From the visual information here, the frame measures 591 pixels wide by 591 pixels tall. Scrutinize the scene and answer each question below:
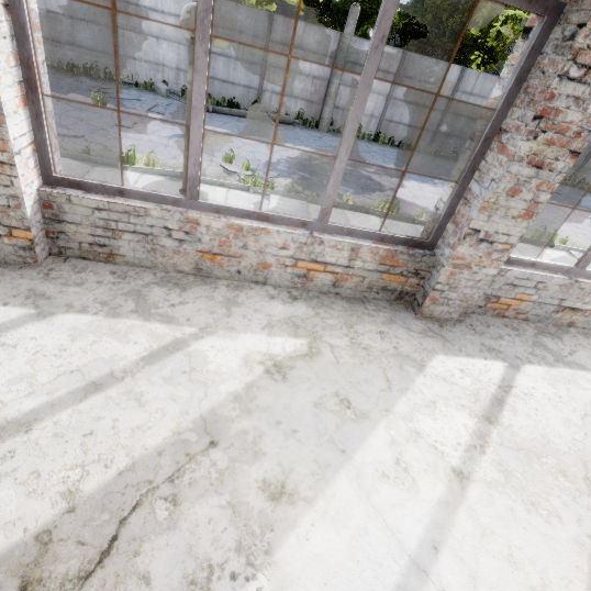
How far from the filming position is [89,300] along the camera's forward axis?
3.09 meters

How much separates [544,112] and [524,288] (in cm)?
211

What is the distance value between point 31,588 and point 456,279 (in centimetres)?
390

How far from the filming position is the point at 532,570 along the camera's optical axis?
227 centimetres

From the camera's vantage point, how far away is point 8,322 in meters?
2.72

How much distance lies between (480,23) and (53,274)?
2275 cm

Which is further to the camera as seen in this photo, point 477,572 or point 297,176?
point 297,176

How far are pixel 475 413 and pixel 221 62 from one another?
54.4 feet

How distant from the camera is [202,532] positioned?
200cm

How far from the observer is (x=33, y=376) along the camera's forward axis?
2.44 meters

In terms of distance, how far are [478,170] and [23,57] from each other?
12.7ft

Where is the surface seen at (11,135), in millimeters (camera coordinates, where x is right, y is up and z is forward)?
(-2135, 1206, 2552)

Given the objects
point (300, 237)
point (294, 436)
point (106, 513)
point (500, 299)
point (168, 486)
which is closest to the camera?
point (106, 513)

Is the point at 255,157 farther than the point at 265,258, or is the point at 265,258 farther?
the point at 255,157

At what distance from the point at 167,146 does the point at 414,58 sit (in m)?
12.0

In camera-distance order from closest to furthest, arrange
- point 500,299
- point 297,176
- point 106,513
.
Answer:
1. point 106,513
2. point 500,299
3. point 297,176

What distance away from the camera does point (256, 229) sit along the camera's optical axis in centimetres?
341

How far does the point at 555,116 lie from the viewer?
2.76 meters

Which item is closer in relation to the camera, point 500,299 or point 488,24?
point 500,299

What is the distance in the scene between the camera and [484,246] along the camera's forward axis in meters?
3.51

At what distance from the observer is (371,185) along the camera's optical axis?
444 inches

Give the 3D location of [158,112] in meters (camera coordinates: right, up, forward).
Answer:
(-4.84, 6.49, 12.06)

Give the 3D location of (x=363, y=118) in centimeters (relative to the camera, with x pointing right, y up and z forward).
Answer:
(322, 849, 1642)
